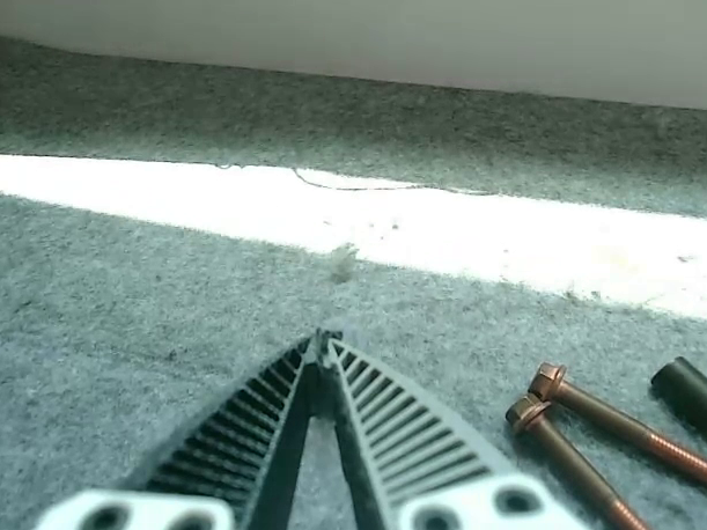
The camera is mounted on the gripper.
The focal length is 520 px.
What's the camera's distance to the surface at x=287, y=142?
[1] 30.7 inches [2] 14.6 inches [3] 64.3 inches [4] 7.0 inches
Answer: 2
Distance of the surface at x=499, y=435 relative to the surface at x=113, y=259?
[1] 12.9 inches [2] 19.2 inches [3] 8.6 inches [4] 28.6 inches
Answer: 3
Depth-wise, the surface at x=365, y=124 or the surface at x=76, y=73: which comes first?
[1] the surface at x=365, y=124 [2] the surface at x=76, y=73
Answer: 1
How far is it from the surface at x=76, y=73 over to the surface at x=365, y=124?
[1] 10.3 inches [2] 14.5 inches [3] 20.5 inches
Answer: 1
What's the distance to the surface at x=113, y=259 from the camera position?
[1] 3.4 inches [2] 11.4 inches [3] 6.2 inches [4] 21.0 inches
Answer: 2
